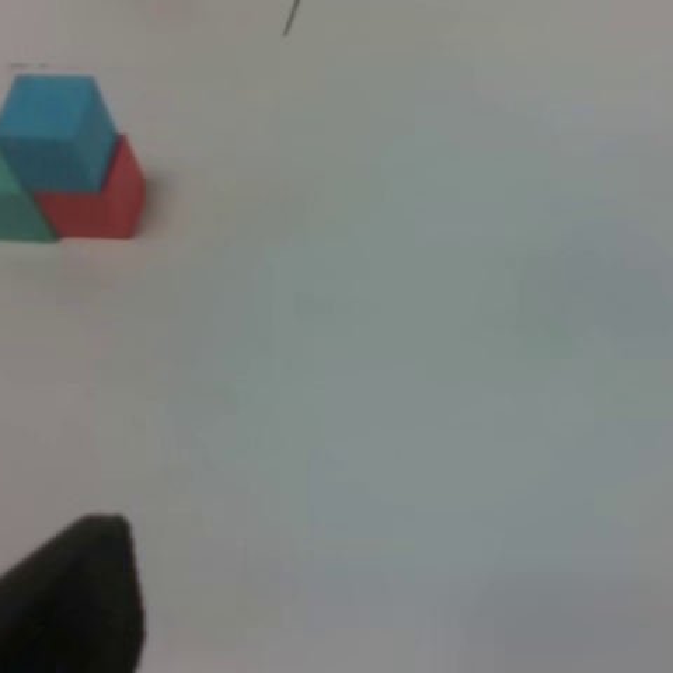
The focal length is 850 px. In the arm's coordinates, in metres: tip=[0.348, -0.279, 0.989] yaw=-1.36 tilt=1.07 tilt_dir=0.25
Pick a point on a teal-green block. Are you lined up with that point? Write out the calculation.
Teal-green block: pixel (4, 211)
Where the gripper would land if it went straight down: below the picture
Offset right in the picture ≈ -0.219 m
Offset up in the picture ≈ 0.285 m
Picture right, in the arm's axes = (cos(yaw), sin(yaw)) = (cos(-1.36), sin(-1.36)) = (0.209, -0.978)
Picture up, in the arm's axes = (-sin(yaw), cos(yaw)) = (0.978, 0.209)
Move = offset right × picture right + offset up × picture up = -0.219 × (0.209, -0.978) + 0.285 × (0.978, 0.209) = (0.233, 0.274) m
Goal = tip + move = (0.348, -0.279) + (0.233, 0.274) = (0.581, -0.005) m
Length of the move = √(0.233² + 0.274²) = 0.360 m
Lined up (within 0.02 m)? 0.360 ≥ 0.02, so no
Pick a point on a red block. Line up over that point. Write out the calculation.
Red block: pixel (108, 213)
Where the gripper would land if it went straight down: below the picture
Offset right in the picture ≈ -0.167 m
Offset up in the picture ≈ 0.285 m
Picture right, in the arm's axes = (cos(yaw), sin(yaw)) = (cos(-1.36), sin(-1.36)) = (0.209, -0.978)
Picture up, in the arm's axes = (-sin(yaw), cos(yaw)) = (0.978, 0.209)
Move = offset right × picture right + offset up × picture up = -0.167 × (0.209, -0.978) + 0.285 × (0.978, 0.209) = (0.244, 0.223) m
Goal = tip + move = (0.348, -0.279) + (0.244, 0.223) = (0.592, -0.056) m
Length of the move = √(0.244² + 0.223²) = 0.331 m
Lined up before moving (within 0.02 m)? 0.331 ≥ 0.02, so no
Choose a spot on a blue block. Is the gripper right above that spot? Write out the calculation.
Blue block: pixel (55, 132)
Where the gripper would land if it went straight down: below the picture
Offset right in the picture ≈ -0.178 m
Offset up in the picture ≈ 0.289 m
Picture right, in the arm's axes = (cos(yaw), sin(yaw)) = (cos(-1.36), sin(-1.36)) = (0.209, -0.978)
Picture up, in the arm's axes = (-sin(yaw), cos(yaw)) = (0.978, 0.209)
Move = offset right × picture right + offset up × picture up = -0.178 × (0.209, -0.978) + 0.289 × (0.978, 0.209) = (0.245, 0.234) m
Goal = tip + move = (0.348, -0.279) + (0.245, 0.234) = (0.593, -0.045) m
Length of the move = √(0.245² + 0.234²) = 0.339 m
Lined up (within 0.02 m)? 0.339 ≥ 0.02, so no
